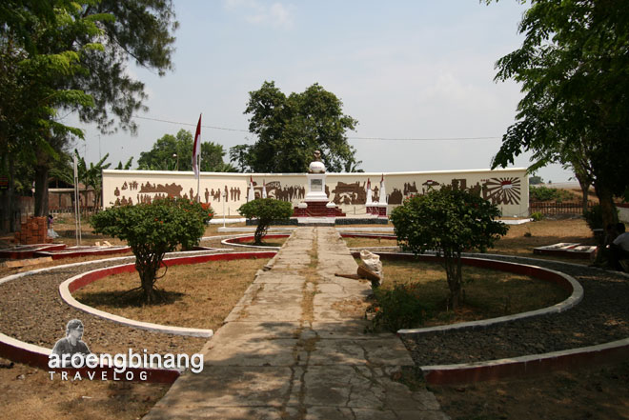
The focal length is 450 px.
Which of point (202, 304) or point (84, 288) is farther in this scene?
point (84, 288)

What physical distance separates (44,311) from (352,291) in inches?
154

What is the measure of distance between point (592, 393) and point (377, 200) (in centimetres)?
2595

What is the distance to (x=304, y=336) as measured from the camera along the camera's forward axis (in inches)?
172

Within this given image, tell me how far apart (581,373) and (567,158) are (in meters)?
13.5

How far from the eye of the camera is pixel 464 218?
569cm

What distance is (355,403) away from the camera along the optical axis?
2.94m

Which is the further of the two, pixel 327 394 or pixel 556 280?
pixel 556 280

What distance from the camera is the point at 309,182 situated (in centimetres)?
2556

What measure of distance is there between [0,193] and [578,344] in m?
21.3

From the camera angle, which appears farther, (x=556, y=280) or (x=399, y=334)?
(x=556, y=280)

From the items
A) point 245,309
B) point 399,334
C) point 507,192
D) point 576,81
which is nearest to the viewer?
point 399,334

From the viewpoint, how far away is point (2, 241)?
1327 centimetres

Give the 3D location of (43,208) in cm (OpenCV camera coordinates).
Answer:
(-1052, -7, 1738)

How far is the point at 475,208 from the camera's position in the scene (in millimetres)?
5867

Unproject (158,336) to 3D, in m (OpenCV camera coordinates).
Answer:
(-1.53, 1.24, 4.39)

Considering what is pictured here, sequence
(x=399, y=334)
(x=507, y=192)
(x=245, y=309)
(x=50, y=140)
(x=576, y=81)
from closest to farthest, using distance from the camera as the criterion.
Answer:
(x=399, y=334) → (x=245, y=309) → (x=576, y=81) → (x=50, y=140) → (x=507, y=192)

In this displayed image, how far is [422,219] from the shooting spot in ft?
19.3

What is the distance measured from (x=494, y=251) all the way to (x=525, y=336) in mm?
8372

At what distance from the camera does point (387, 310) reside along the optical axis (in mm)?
4668

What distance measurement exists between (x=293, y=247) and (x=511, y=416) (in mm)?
8803

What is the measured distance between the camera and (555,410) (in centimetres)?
308

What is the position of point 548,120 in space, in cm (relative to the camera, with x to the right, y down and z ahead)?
(355, -136, 680)
